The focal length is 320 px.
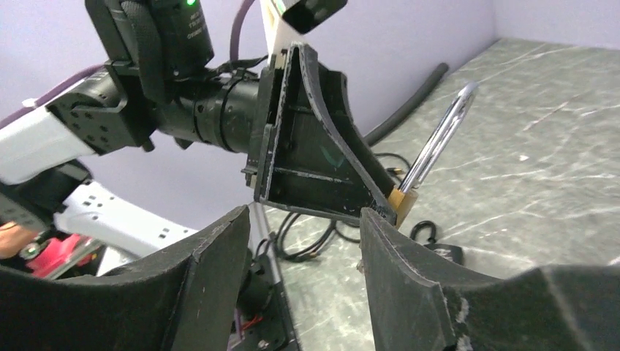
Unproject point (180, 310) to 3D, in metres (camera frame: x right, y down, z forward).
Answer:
(-0.031, 0.031, 0.072)

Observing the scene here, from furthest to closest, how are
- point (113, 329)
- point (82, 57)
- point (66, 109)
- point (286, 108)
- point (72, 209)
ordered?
point (82, 57) > point (72, 209) > point (66, 109) > point (286, 108) > point (113, 329)

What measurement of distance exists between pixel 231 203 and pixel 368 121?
39.6 centimetres

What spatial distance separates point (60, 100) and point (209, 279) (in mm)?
252

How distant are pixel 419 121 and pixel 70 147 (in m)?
0.603

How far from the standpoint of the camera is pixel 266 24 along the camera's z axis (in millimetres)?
208

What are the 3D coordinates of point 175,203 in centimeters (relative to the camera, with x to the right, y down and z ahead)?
(-33.0, 6.9, 74.2)

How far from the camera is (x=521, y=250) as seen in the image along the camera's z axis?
390mm

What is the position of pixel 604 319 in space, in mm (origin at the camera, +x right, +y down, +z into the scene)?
(27, 14, 30)

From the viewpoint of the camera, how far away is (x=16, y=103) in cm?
56.3

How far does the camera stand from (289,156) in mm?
203

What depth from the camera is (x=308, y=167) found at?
0.200 metres

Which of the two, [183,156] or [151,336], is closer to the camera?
[151,336]

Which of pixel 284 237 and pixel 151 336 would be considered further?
pixel 284 237

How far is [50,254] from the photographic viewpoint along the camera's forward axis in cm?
113.4

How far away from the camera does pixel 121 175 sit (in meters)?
0.673

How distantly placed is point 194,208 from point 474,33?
2.623ft

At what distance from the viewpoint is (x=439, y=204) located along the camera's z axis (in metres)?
0.504

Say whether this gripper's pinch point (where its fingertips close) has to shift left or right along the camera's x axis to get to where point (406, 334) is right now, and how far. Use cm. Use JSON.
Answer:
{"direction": "right", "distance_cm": 2.6}

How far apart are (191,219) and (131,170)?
179 millimetres

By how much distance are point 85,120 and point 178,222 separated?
0.556 m

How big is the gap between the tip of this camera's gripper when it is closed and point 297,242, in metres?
0.479

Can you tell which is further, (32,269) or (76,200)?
(32,269)

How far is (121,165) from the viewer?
0.664 metres

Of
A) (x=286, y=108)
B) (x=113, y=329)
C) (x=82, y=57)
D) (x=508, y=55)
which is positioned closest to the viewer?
(x=113, y=329)

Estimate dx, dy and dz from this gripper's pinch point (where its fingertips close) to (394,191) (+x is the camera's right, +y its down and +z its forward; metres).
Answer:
(0.054, -0.008, 0.045)

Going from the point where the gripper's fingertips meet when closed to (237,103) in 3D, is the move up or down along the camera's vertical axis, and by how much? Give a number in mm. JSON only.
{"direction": "up", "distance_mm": 69}
